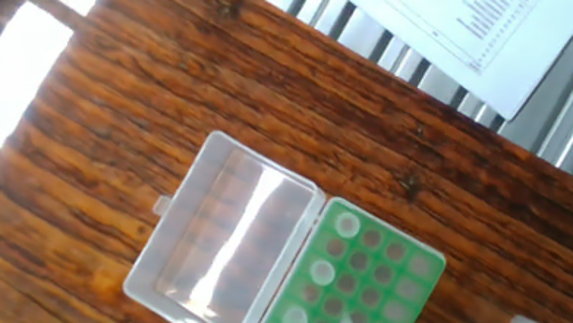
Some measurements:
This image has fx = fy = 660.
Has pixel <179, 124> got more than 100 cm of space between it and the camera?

No.

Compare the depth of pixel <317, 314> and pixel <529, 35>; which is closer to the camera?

Pixel <317, 314>.

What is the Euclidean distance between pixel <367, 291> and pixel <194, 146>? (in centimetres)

21.9 cm.

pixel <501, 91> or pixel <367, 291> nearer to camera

Pixel <367, 291>.

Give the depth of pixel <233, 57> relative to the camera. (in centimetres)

57.0 cm.

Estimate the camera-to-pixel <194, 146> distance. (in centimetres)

56.6 cm.

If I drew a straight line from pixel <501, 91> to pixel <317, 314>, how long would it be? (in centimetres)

26.7 cm.

